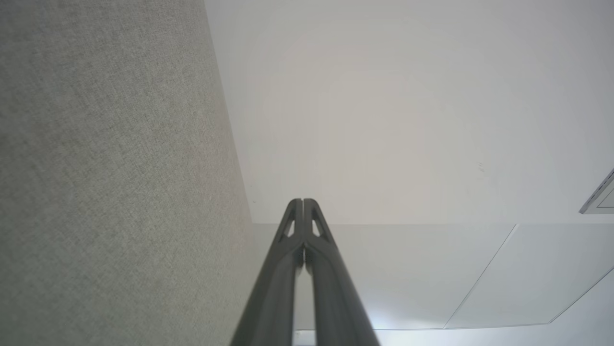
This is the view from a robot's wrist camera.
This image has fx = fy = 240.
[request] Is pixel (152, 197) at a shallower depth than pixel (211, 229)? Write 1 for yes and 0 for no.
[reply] 1
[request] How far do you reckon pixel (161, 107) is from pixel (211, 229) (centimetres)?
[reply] Straight line: 16.0 centimetres.
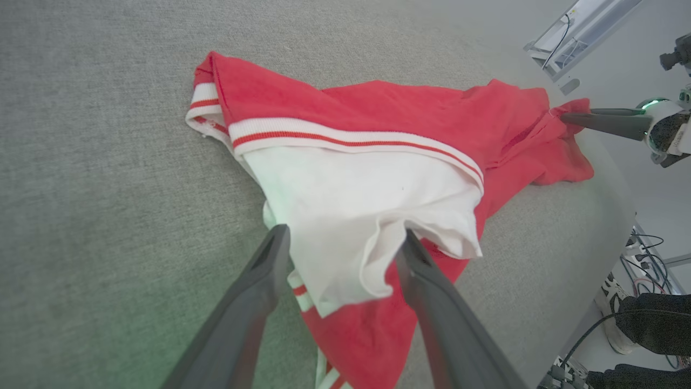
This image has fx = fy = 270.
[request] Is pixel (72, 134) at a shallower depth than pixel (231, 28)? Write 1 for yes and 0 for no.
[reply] 1
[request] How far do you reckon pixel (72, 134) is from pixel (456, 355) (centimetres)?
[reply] Straight line: 16.8 centimetres.
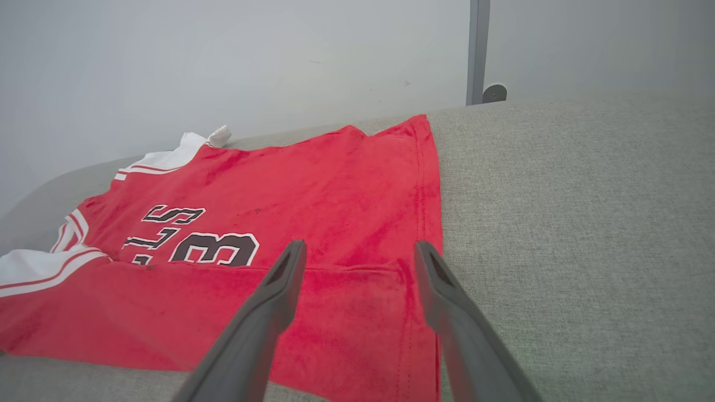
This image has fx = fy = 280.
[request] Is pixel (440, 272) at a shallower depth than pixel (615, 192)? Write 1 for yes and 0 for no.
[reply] 1
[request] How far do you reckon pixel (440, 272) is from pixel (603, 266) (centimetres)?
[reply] Straight line: 14.1 centimetres.
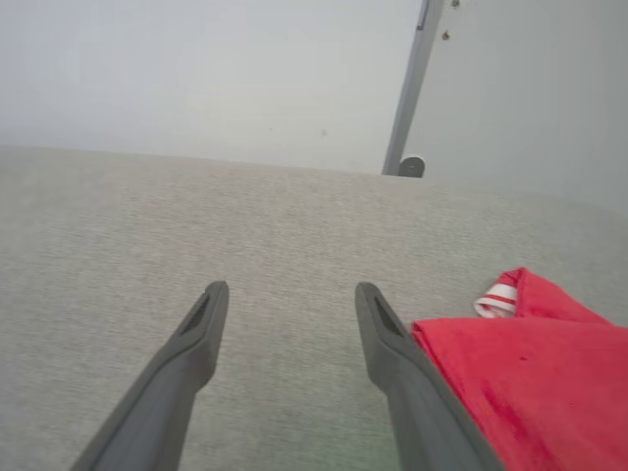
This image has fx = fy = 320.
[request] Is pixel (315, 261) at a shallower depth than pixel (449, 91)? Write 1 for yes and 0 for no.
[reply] 1
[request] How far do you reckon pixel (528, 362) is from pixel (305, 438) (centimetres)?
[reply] Straight line: 10.9 centimetres.
